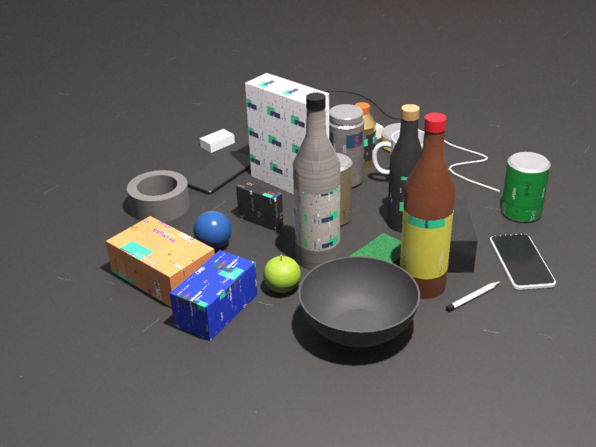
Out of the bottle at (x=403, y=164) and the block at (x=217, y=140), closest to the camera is the bottle.
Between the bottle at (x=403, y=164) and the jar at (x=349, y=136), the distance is 17 centimeters.
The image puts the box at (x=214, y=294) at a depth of 116 centimeters.
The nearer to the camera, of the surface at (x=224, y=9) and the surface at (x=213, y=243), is the surface at (x=213, y=243).
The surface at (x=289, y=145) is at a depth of 147 centimeters.
